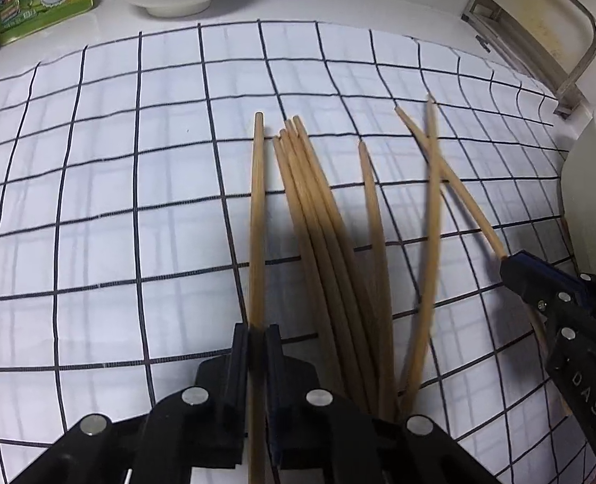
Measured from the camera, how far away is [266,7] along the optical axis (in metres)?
0.276

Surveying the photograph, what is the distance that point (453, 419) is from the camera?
0.475 ft

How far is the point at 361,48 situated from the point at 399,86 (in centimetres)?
4.6

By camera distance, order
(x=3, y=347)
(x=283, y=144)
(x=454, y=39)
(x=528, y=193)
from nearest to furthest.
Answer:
(x=3, y=347) → (x=283, y=144) → (x=528, y=193) → (x=454, y=39)

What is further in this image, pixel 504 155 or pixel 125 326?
pixel 504 155

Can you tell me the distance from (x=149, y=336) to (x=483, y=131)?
0.303m

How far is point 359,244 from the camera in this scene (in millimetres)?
174

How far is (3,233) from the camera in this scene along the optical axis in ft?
0.434

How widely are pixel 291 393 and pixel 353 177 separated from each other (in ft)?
0.463

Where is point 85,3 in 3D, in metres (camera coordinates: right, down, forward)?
(-0.223, -0.272, 0.230)

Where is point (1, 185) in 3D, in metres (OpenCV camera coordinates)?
(-0.188, -0.039, 0.142)

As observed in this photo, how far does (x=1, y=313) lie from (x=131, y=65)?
192 mm

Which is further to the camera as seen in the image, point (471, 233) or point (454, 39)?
point (454, 39)

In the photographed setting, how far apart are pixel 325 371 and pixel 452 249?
110 millimetres

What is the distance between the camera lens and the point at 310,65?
228mm

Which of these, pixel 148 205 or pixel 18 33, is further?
pixel 18 33

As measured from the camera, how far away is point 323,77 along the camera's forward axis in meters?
0.227

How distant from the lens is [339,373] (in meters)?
0.141

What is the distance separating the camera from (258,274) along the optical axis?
0.148m

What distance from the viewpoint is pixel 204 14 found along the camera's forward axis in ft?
0.832

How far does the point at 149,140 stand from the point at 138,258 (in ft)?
0.251

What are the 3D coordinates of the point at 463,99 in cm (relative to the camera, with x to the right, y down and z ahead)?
(16.3, -13.6, 26.4)

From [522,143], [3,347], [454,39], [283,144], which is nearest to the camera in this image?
[3,347]
